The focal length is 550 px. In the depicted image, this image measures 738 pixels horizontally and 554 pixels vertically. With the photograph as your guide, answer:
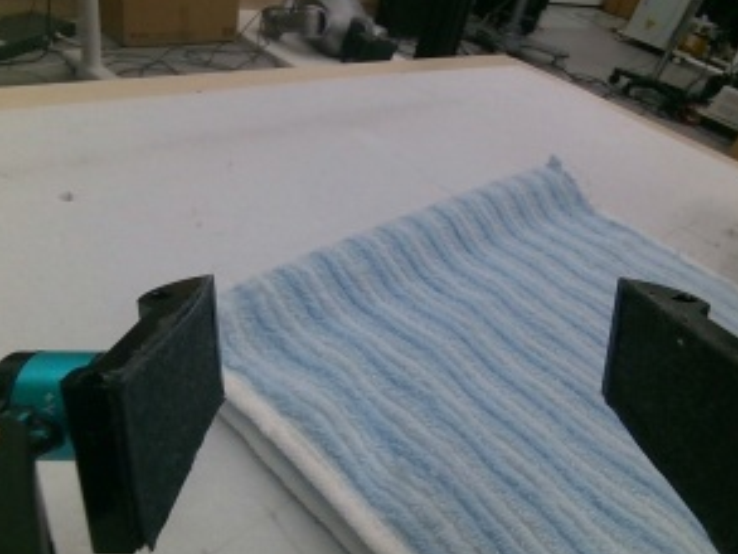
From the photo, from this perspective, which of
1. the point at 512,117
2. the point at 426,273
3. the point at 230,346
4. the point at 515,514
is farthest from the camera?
the point at 512,117

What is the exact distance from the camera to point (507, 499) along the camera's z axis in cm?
16.8

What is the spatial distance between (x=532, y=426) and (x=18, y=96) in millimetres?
315

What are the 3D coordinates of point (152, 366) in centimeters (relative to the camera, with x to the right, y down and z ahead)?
(-2.9, 1.2, 7.2)

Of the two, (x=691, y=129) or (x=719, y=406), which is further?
(x=691, y=129)

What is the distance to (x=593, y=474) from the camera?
18.4cm

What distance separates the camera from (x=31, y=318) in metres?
0.183

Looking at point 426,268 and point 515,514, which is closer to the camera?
point 515,514

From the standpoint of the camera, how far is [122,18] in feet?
6.611

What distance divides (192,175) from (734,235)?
35.6 cm

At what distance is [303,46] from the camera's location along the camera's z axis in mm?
2416

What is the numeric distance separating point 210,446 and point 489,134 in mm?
336

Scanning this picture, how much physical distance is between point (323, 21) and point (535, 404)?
96.57 inches

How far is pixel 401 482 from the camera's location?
0.537ft

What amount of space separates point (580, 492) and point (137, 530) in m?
0.152

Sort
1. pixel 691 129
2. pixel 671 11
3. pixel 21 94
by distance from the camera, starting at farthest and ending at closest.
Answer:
pixel 671 11 > pixel 691 129 > pixel 21 94

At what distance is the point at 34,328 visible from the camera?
0.179 m

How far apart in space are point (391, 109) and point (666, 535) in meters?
0.329

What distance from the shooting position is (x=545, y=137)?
448 millimetres

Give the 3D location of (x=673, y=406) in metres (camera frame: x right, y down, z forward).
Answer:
(0.047, 0.020, 0.084)

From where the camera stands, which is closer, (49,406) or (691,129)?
(49,406)

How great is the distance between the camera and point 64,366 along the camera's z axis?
0.074 m

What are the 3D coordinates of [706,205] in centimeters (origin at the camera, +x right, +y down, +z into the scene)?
(25.2, -5.3, 41.0)
